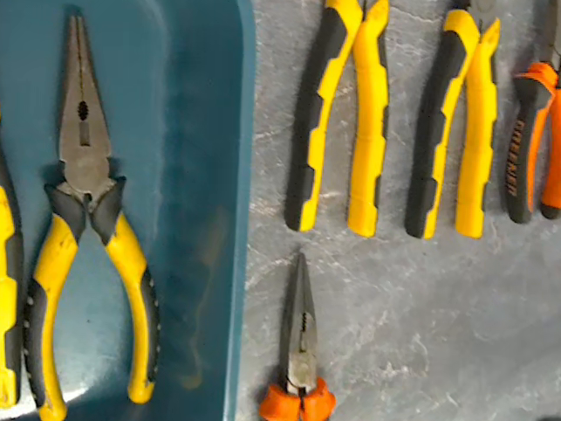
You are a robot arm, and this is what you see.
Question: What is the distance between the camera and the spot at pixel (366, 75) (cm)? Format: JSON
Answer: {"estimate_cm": 31.0}

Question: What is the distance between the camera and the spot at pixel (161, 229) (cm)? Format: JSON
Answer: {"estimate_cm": 27.8}

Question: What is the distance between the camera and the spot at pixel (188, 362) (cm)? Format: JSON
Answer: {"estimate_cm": 27.0}

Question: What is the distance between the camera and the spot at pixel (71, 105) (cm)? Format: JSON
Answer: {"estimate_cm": 23.7}

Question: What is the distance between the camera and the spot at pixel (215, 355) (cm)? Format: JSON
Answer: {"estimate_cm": 24.9}

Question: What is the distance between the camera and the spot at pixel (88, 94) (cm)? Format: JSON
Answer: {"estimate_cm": 24.0}

